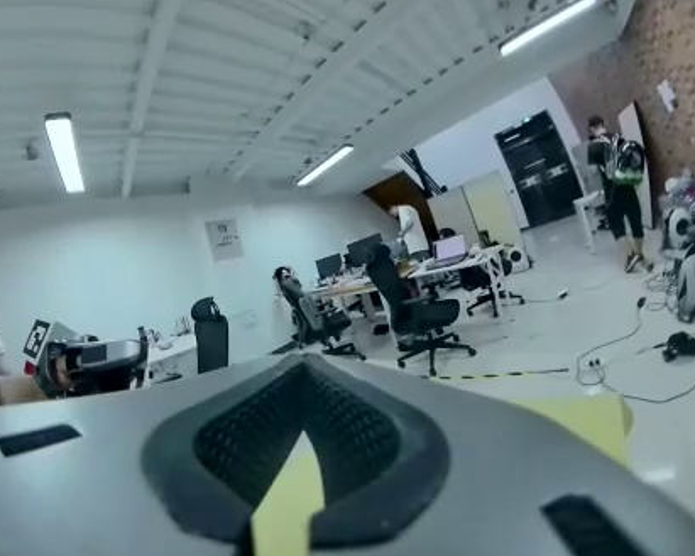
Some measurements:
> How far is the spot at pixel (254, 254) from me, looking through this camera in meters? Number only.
3.83
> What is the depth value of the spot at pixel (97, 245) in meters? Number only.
2.25
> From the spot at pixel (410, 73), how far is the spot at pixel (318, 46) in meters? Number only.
1.40
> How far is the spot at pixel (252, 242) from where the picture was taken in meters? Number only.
3.83
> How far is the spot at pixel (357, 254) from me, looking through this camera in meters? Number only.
3.80
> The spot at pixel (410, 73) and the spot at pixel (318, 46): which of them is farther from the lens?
spot at pixel (410, 73)
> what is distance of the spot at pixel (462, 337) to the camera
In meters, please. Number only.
2.58
